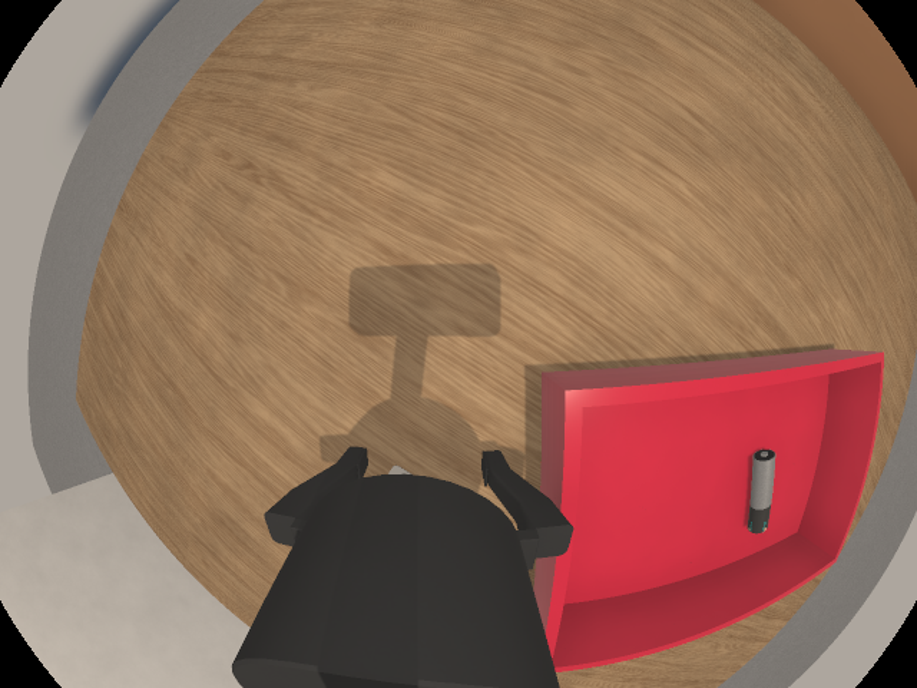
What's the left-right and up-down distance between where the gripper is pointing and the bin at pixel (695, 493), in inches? right: 6.9 / down: 1.5
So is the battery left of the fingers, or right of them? right
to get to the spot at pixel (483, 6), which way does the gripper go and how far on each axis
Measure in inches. right: 1.6 / up: 13.3 / forward: 2.6
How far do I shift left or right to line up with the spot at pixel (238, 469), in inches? left: 5.9
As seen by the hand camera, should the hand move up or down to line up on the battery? down
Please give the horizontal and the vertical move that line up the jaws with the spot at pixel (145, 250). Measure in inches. left: 11.5 / up: 5.6
